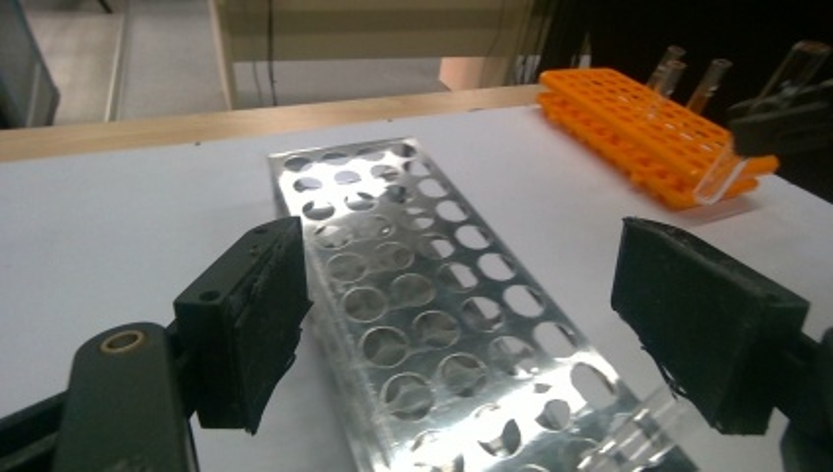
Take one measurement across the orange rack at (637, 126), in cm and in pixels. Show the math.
Physical span ~ 25.0 cm
Edges: (540, 77), (740, 194)
Span in the image = sqrt((740 - 540)**2 + (194 - 77)**2) = 232 px
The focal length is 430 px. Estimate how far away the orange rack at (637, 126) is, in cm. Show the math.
Depth = focal length * physical span / span in the image = 430 * 25.0 / 232 = 46.3 cm
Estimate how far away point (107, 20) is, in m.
2.65
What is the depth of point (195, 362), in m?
0.07
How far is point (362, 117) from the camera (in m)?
0.52
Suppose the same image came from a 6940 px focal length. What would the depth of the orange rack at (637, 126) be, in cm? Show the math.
Depth = focal length * physical span / span in the image = 6940 * 25.0 / 232 = 747.8 cm
